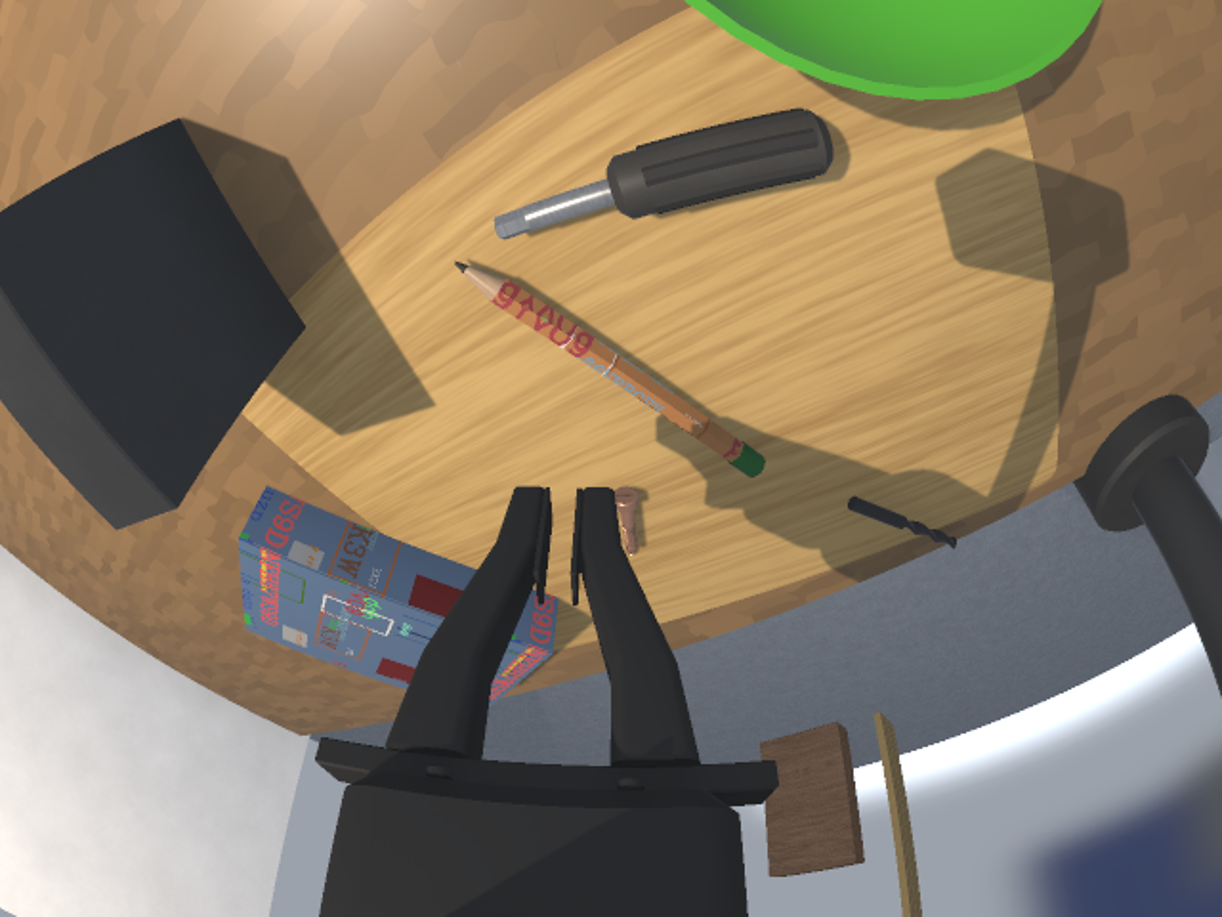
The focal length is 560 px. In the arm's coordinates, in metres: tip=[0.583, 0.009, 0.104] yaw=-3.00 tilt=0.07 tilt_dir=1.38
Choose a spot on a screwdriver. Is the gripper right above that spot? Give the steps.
Screwdriver: pixel (692, 170)
Going straight down, the gripper lands at: (581, 367)
Gap right in the picture: about 0.031 m
Gap up in the picture: about 0.078 m
Picture right, in the arm's axes = (cos(yaw), sin(yaw)) = (cos(-3.00), sin(-3.00)) = (-0.990, -0.141)
Picture up, in the arm's axes = (-sin(yaw), cos(yaw)) = (0.141, -0.990)
Move = gap right * picture right + gap up * picture up = 0.031 * (-0.990, -0.141) + 0.078 * (0.141, -0.990) = (-0.020, -0.082) m
New position = tip + move = (0.583, 0.009) + (-0.020, -0.082) = (0.563, -0.073) m
Distance to move = sqrt((-0.020)^2 + (-0.082)^2) = 0.084 m
Lined up (within 0.02 m)? 0.084 >= 0.02, so no
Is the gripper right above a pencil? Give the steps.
Pencil: pixel (613, 367)
Going straight down, the gripper lands at: (581, 367)
Gap right in the picture: about 0.012 m
Gap up in the picture: about 0.006 m
Picture right, in the arm's axes = (cos(yaw), sin(yaw)) = (cos(-3.00), sin(-3.00)) = (-0.990, -0.141)
Picture up, in the arm's axes = (-sin(yaw), cos(yaw)) = (0.141, -0.990)
Move = gap right * picture right + gap up * picture up = 0.012 * (-0.990, -0.141) + 0.006 * (0.141, -0.990) = (-0.011, -0.008) m
New position = tip + move = (0.583, 0.009) + (-0.011, -0.008) = (0.572, 0.001) m
Distance to move = sqrt((-0.011)^2 + (-0.008)^2) = 0.014 m
Lined up (within 0.02 m)? 0.014 < 0.02, so yes
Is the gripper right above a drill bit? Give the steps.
Drill bit: pixel (898, 520)
Going straight down, the gripper lands at: (581, 367)
Gap right in the picture: about 0.152 m
Gap up in the picture: about -0.076 m
Picture right, in the arm's axes = (cos(yaw), sin(yaw)) = (cos(-3.00), sin(-3.00)) = (-0.990, -0.141)
Picture up, in the arm's axes = (-sin(yaw), cos(yaw)) = (0.141, -0.990)
Move = gap right * picture right + gap up * picture up = 0.152 * (-0.990, -0.141) + (-0.076) * (0.141, -0.990) = (-0.161, 0.054) m
New position = tip + move = (0.583, 0.009) + (-0.161, 0.054) = (0.422, 0.063) m
Distance to move = sqrt((-0.161)^2 + 0.054^2) = 0.170 m
Lined up (within 0.02 m)? 0.170 >= 0.02, so no
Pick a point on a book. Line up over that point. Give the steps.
Book: pixel (363, 595)
Going straight down, the gripper lands at: (581, 367)
Gap right in the picture: about -0.110 m
Gap up in the picture: about -0.111 m
Picture right, in the arm's axes = (cos(yaw), sin(yaw)) = (cos(-3.00), sin(-3.00)) = (-0.990, -0.141)
Picture up, in the arm's axes = (-sin(yaw), cos(yaw)) = (0.141, -0.990)
Move = gap right * picture right + gap up * picture up = -0.110 * (-0.990, -0.141) + (-0.111) * (0.141, -0.990) = (0.093, 0.125) m
New position = tip + move = (0.583, 0.009) + (0.093, 0.125) = (0.676, 0.134) m
Distance to move = sqrt(0.093^2 + 0.125^2) = 0.156 m
Lined up already (within 0.02 m)? 0.156 >= 0.02, so no
